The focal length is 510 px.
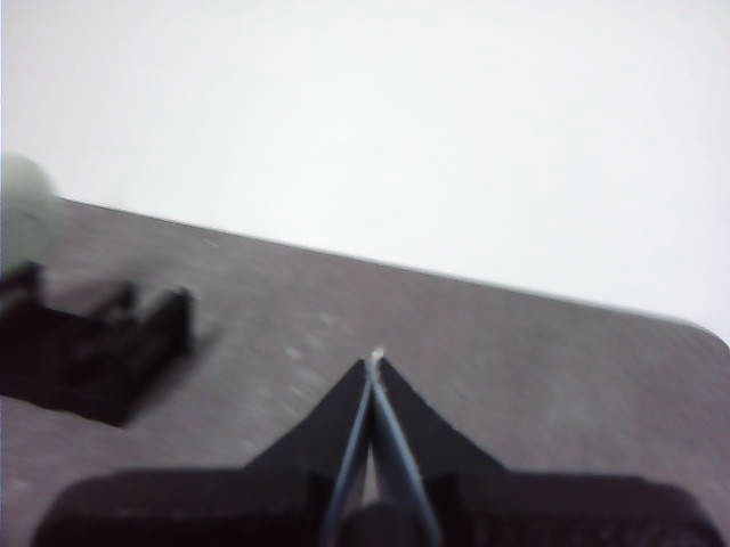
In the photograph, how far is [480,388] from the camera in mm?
553

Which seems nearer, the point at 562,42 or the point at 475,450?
the point at 475,450

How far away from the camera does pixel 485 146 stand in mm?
685

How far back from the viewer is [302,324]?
2.015ft

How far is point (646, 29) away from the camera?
0.59 metres

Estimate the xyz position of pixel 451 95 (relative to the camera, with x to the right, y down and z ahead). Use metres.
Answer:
(0.100, -0.229, 0.667)

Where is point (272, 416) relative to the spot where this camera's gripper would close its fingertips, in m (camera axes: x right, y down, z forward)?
(-0.094, 0.108, 0.342)

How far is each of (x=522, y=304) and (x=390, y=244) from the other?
0.693ft

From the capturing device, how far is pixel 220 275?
69.2 centimetres

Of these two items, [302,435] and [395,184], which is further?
[395,184]

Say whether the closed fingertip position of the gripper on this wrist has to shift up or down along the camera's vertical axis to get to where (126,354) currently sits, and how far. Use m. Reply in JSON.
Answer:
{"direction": "down", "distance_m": 0.042}

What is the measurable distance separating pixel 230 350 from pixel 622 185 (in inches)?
20.78

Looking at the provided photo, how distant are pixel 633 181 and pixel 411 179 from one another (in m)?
0.29

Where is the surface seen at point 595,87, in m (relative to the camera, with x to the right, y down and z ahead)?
(0.269, -0.225, 0.628)

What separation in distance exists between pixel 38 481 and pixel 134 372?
0.10 m

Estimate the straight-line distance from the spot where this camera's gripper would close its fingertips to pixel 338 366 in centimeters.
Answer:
42.7

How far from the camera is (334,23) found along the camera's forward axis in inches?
25.94

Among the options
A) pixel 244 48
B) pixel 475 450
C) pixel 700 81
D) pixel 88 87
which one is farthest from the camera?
pixel 88 87

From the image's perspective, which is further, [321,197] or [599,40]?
[321,197]

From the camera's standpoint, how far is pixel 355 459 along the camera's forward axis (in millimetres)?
96

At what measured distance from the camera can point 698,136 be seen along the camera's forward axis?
24.71 inches

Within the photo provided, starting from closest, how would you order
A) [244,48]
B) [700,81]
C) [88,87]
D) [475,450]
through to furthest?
1. [475,450]
2. [700,81]
3. [244,48]
4. [88,87]

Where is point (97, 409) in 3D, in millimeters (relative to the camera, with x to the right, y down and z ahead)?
(-241, 120, 450)

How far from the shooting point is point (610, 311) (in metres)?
0.75

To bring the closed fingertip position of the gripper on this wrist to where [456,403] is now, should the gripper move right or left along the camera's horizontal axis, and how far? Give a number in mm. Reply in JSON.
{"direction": "right", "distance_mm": 84}

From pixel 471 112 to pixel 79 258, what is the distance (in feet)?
1.81

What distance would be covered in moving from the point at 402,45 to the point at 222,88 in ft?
0.85
